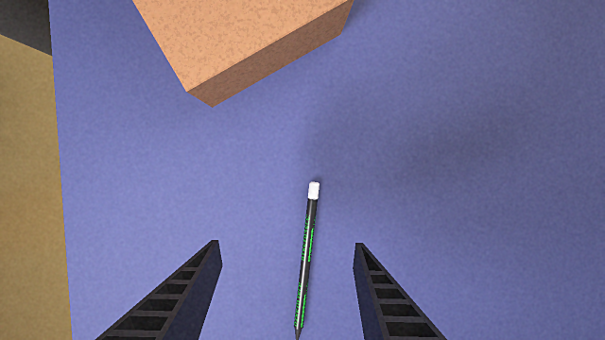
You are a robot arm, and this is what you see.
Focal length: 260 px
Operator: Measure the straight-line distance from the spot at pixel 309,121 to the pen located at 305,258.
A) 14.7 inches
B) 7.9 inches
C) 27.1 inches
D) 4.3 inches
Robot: D
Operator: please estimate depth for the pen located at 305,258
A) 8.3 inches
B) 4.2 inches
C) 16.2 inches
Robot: A
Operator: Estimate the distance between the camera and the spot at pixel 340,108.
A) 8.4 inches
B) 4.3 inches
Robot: A
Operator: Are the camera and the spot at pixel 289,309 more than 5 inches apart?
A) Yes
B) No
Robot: A
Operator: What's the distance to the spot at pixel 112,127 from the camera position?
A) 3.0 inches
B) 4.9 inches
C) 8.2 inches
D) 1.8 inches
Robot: C
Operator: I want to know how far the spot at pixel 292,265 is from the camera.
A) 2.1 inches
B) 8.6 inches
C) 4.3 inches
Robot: B
